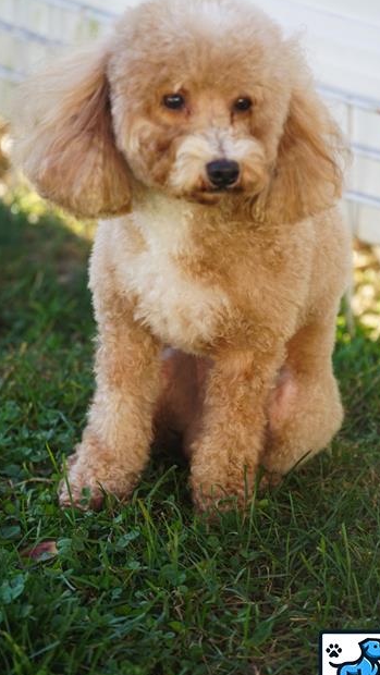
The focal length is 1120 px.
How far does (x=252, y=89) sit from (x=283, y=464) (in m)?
0.98

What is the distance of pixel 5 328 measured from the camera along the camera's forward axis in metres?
3.75

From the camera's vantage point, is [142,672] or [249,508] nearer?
[142,672]

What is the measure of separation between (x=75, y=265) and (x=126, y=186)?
1.78 meters

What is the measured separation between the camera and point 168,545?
2382mm

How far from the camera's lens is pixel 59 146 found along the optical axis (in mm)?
2299

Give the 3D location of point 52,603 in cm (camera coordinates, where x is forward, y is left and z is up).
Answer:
(217, 27, -52)

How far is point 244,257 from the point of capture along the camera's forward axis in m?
2.40

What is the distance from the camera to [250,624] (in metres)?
2.24

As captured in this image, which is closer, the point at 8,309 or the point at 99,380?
the point at 99,380

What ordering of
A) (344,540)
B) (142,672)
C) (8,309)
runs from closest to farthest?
1. (142,672)
2. (344,540)
3. (8,309)

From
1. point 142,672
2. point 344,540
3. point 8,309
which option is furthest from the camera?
point 8,309

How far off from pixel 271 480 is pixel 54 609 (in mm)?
749

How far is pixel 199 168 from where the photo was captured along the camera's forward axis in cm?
209

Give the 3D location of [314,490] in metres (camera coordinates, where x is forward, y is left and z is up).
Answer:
(2.70, -0.30, -0.37)

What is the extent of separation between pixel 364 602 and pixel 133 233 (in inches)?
36.2

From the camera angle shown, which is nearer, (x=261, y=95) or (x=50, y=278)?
(x=261, y=95)

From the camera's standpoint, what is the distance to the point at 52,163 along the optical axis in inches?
90.4

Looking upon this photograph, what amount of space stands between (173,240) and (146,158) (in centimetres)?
24

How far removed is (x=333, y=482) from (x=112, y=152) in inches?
39.8

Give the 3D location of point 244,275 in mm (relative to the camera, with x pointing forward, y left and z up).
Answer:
(2399, -117, 132)

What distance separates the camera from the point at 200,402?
9.10 feet

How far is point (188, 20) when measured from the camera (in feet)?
7.03
